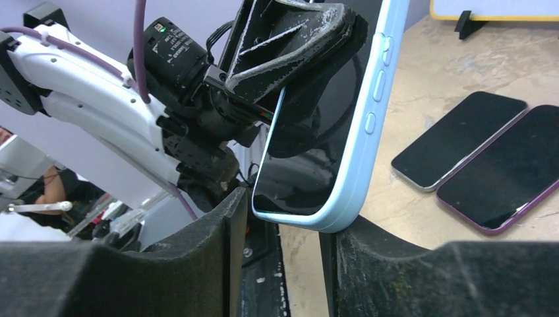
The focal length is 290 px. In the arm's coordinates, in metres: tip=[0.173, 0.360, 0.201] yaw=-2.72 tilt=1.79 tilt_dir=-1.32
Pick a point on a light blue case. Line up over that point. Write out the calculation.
Light blue case: at (336, 214)
Spot straight below the gripper: below the image
Gap right in the image ≈ 0.034 m
Gap up in the image ≈ -0.048 m (measured parallel to the ground, though from here the point appears above the landing spot)
Image right, in the arm's axes = (cos(yaw), sin(yaw)) = (cos(-2.72), sin(-2.72)) = (-0.912, -0.409)
Image up, in the arm's axes = (-sin(yaw), cos(yaw)) = (0.409, -0.912)
Move = gap right × image right + gap up × image up = 0.034 × (-0.912, -0.409) + (-0.048) × (0.409, -0.912) = (-0.051, 0.030) m
Target = tip + move = (0.173, 0.360) + (-0.051, 0.030) = (0.122, 0.390) m
Distance to move = √((-0.051)² + 0.030²) = 0.059 m
Lined up before the move (within 0.02 m)? 0.059 ≥ 0.02, so no
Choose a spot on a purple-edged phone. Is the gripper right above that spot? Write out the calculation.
Purple-edged phone: at (507, 179)
Spot straight below the gripper: below the image
Gap right in the image ≈ 0.129 m
Gap up in the image ≈ 0.091 m
Image right, in the arm's axes = (cos(yaw), sin(yaw)) = (cos(-2.72), sin(-2.72)) = (-0.912, -0.409)
Image up, in the arm's axes = (-sin(yaw), cos(yaw)) = (0.409, -0.912)
Move = gap right × image right + gap up × image up = 0.129 × (-0.912, -0.409) + 0.091 × (0.409, -0.912) = (-0.080, -0.136) m
Target = tip + move = (0.173, 0.360) + (-0.080, -0.136) = (0.093, 0.224) m
Distance to move = √((-0.080)² + (-0.136)²) = 0.158 m
Lined up (within 0.02 m)? 0.158 ≥ 0.02, so no
